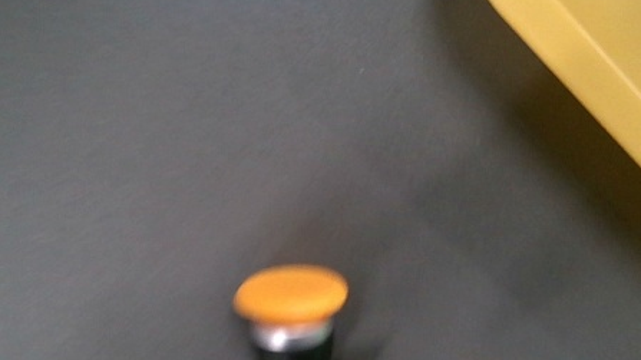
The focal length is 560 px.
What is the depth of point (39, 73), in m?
0.194
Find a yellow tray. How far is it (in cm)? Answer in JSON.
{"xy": [620, 0], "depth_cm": 18.8}
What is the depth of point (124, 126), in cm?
19.8
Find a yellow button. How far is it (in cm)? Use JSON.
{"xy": [291, 294], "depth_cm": 18.8}
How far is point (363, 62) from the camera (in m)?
0.194
